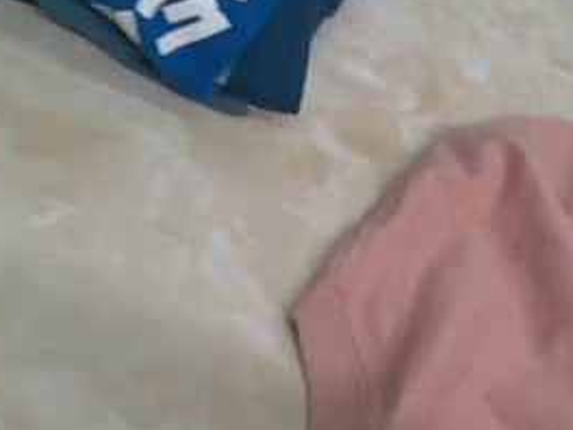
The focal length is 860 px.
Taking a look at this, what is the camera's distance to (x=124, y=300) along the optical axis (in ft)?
0.993

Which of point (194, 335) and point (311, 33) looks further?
point (311, 33)

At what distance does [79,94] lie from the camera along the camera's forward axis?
0.352 meters

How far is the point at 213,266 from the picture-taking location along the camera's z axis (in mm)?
327

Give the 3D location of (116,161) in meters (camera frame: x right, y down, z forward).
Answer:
(-0.067, -0.020, 0.339)

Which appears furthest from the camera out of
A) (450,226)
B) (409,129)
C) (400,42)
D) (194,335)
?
(400,42)

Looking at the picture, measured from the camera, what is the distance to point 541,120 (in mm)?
465

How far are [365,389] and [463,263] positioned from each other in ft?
0.275

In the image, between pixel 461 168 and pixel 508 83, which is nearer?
pixel 461 168

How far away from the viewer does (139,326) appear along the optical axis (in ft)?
0.980

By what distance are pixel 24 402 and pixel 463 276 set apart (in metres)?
0.190

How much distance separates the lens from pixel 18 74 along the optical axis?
346 millimetres

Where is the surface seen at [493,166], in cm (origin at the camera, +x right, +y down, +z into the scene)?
(9.4, -2.2, 38.6)

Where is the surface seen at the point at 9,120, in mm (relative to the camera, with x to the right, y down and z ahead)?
(-106, -36, 331)

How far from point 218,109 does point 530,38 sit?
23.1 cm

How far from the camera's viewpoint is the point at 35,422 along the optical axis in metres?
0.265

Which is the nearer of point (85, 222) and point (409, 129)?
point (85, 222)

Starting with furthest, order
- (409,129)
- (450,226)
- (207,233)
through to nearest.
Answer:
1. (409,129)
2. (450,226)
3. (207,233)

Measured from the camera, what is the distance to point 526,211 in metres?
0.377

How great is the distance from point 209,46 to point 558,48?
0.869 ft

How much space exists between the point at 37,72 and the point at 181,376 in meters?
0.142

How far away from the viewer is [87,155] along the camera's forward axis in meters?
0.336

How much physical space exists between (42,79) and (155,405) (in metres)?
0.146
